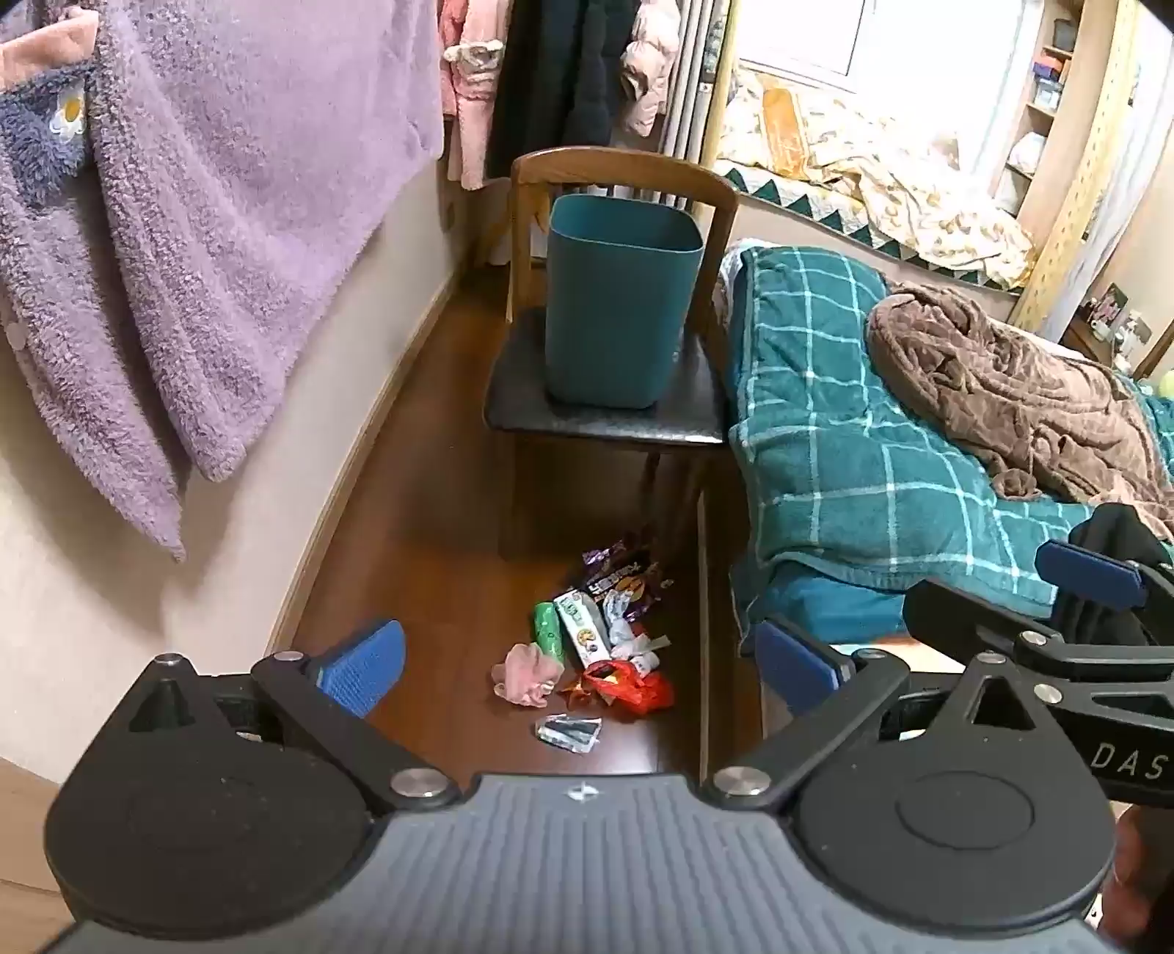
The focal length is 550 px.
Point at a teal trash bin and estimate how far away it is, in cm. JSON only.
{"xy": [621, 260], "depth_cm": 66.8}
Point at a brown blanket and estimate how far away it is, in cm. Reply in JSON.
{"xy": [1049, 422], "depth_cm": 83.3}
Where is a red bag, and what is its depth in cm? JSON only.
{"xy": [617, 680], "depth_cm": 97.2}
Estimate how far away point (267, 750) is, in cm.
5.9
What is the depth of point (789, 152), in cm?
168.5
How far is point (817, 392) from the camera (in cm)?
82.2
